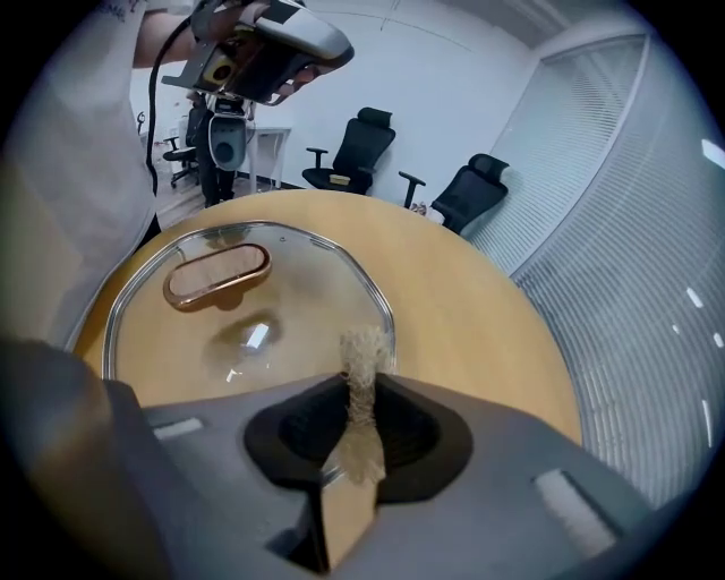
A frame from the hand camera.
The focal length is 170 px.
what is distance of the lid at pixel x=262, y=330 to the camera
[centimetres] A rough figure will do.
14 cm.

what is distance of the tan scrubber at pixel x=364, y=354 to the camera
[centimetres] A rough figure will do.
11 cm.

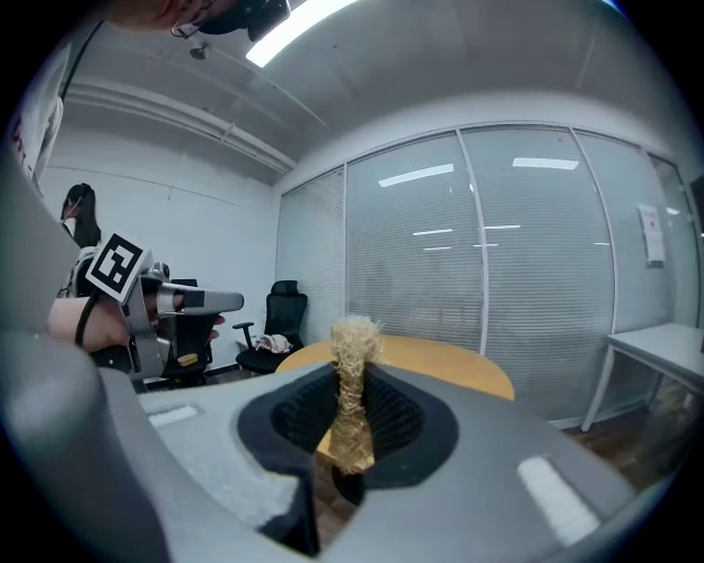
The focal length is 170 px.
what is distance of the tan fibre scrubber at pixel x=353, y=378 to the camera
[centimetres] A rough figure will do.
10 cm.

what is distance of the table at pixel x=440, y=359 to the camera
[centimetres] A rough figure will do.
72 cm.

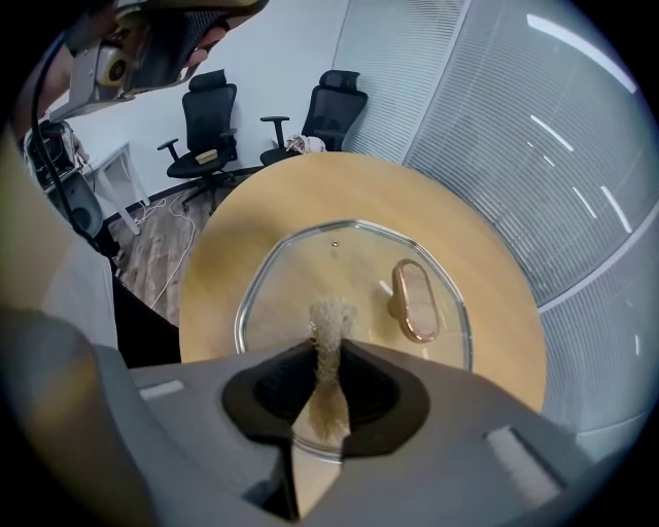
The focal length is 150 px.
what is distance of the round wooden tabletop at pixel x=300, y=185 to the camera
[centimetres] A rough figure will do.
30 cm.

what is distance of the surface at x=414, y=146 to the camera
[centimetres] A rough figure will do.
73 cm.

